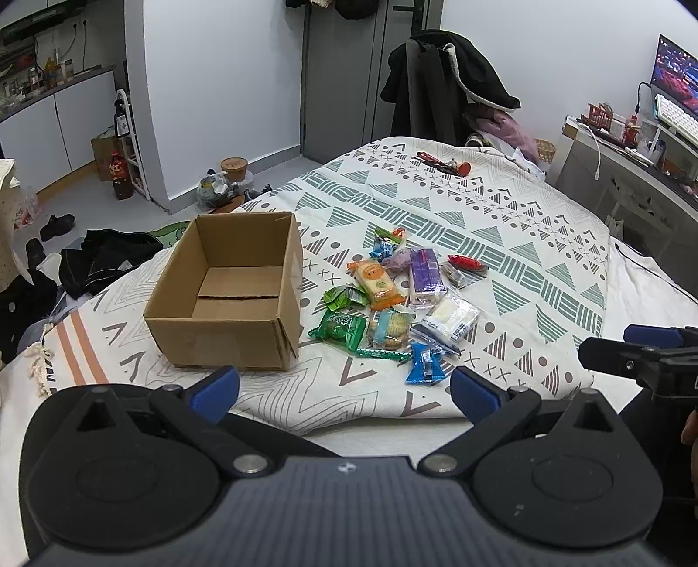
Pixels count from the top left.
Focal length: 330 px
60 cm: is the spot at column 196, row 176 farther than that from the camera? yes
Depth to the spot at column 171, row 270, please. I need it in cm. 36.7
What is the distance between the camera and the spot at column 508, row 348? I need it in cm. 39.5
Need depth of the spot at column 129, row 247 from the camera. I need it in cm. 94.5
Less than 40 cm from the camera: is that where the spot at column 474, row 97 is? no
